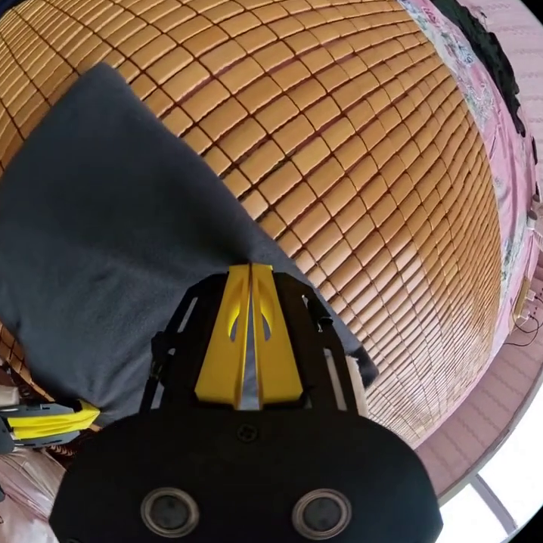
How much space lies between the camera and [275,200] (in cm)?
18.4

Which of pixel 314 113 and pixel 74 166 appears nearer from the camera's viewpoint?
pixel 74 166

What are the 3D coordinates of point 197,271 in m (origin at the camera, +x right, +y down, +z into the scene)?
(-0.064, 0.001, 0.173)

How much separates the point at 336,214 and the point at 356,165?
0.191 feet

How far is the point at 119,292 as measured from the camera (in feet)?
0.525

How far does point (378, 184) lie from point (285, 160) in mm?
114

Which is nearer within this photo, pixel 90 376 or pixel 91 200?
pixel 91 200

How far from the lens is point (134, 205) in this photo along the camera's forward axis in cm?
14.0

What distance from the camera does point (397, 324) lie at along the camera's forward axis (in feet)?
0.947

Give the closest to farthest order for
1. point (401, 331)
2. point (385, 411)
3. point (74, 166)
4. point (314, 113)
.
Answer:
point (74, 166) → point (314, 113) → point (401, 331) → point (385, 411)

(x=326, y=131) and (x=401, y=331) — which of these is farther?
(x=401, y=331)

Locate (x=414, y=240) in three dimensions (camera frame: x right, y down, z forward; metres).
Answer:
(0.193, -0.039, 0.249)

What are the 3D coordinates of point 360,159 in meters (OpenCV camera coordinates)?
(0.097, -0.117, 0.196)

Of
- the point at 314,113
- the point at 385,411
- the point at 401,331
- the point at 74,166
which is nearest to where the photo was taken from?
the point at 74,166

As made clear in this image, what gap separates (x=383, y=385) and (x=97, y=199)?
48.2 centimetres

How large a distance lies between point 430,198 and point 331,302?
0.203 metres

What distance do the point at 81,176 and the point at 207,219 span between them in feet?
0.383

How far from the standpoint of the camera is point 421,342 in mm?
326

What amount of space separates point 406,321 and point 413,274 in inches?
3.07

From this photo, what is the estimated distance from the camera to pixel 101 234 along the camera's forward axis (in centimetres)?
13.7

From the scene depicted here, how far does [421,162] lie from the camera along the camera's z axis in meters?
0.220

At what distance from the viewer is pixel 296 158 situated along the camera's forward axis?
6.98 inches

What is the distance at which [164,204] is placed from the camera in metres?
0.147
